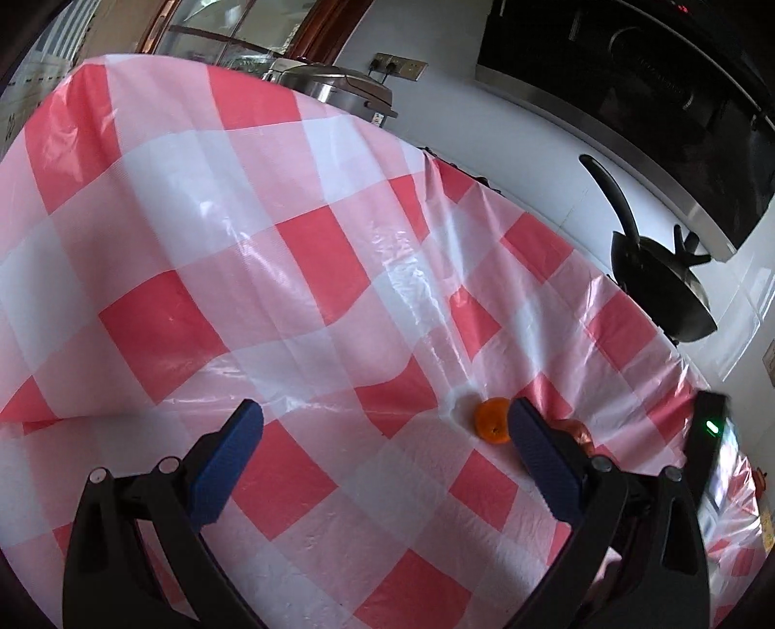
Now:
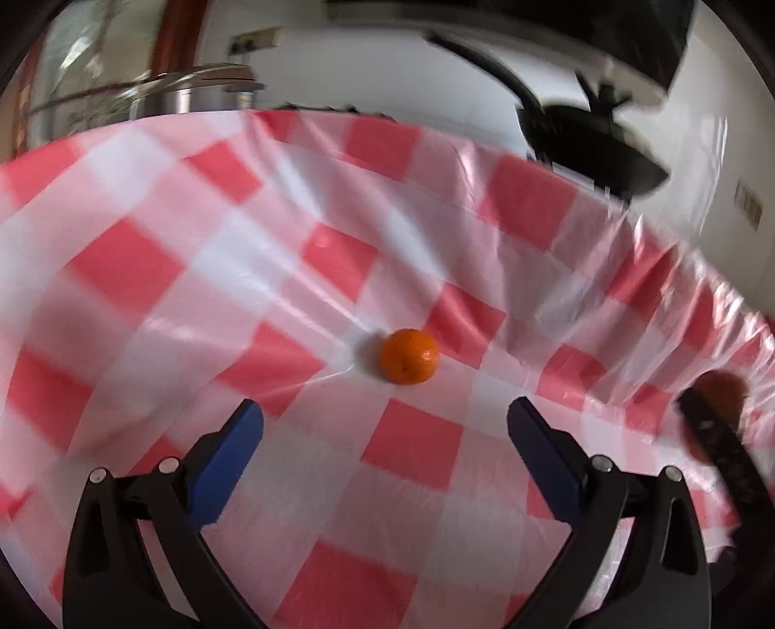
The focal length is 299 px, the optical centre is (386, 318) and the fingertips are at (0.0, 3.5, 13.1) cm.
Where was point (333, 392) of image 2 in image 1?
[433, 429]
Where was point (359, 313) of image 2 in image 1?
[471, 373]
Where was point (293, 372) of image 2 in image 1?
[411, 404]
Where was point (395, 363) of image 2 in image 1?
[491, 423]
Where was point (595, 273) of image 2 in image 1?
[645, 396]
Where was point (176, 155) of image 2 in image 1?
[383, 173]
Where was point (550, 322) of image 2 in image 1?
[601, 425]
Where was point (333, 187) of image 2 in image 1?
[484, 261]
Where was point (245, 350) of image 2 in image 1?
[393, 374]
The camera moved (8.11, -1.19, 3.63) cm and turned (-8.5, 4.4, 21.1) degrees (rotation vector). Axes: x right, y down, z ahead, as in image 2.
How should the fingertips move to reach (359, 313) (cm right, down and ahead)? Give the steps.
Match in image 1: (471, 373)
Lens distortion: small
Corrected for the turn = (471, 373) rotated by (8.5, -4.4, -21.1) degrees = (452, 299)
Shift in x = 452 - 359 = 93 px
Pixels from centre = 452 - 386 = 66 px
Depth = (focal length * move right - pixels from centre * move ahead) / shift = (299 * 8.11 - 66 * 3.63) / 93 = (2424.89 - 239.58) / 93 = 2185.31 / 93 = 23.5 cm
Right of the camera = (x - centre x) * depth / focal length = (359 - 386) * 23.5 / 299 = -2.1 cm
Down from the camera = (y - centre y) * depth / focal length = (313 - 318) * 23.5 / 299 = -0.4 cm
From the fingertips = (right, down, depth) - fingertips = (-2.1, -0.4, 23.5) - (0.0, 3.5, 13.1) = (-2.1, -3.9, 10.4) cm
Between the fingers? no
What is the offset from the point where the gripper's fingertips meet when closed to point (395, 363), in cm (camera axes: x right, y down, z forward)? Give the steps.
Match in image 1: (491, 423)
Lens distortion: too large to triangulate
Depth: about 20.7 cm
Right of the camera = (x - centre x) * depth / focal length = (395 - 386) * 20.7 / 299 = 0.6 cm
Down from the camera = (y - centre y) * depth / focal length = (363 - 318) * 20.7 / 299 = 3.1 cm
From the fingertips = (right, down, depth) - fingertips = (0.6, 3.1, 20.7) - (0.0, 3.5, 13.1) = (0.6, -0.4, 7.6) cm
Between the fingers? no
